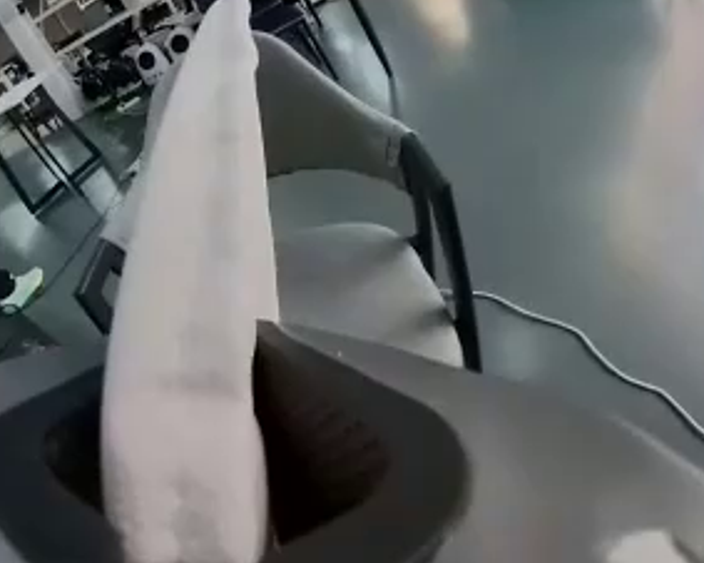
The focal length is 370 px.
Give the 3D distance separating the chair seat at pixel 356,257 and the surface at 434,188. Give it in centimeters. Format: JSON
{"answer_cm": 23}
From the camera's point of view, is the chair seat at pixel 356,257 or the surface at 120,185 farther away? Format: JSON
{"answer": "surface at 120,185"}
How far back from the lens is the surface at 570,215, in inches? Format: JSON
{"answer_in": 41}
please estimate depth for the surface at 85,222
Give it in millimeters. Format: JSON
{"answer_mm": 1724}
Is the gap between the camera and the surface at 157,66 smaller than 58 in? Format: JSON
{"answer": false}
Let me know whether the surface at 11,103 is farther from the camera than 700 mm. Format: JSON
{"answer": true}
